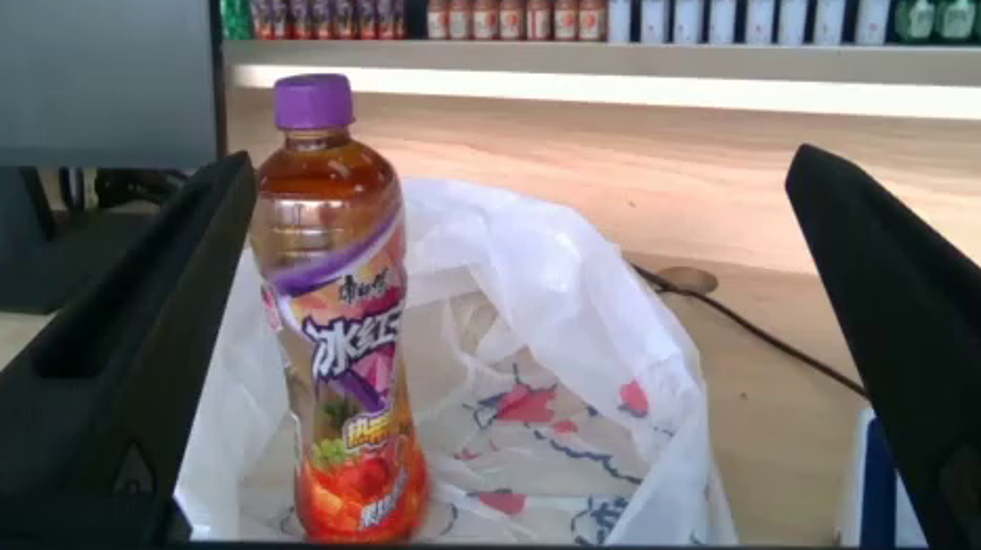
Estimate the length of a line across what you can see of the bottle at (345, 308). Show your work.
Real span ≈ 5.6 cm
Endpoints: (268, 315), (402, 303)
Span in the image = √((402 - 268)² + (315 - 303)²) = 135 px
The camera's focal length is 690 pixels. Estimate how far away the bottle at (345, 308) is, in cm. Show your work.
Distance = focal length · real span / span in the image = 690 · 5.6 / 135 = 28.6 cm
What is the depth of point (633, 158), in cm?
59.7
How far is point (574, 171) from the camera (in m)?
0.62
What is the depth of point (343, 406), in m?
0.30
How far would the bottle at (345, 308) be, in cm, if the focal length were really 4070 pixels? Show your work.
Distance = focal length · real span / span in the image = 4070 · 5.6 / 135 = 168.8 cm
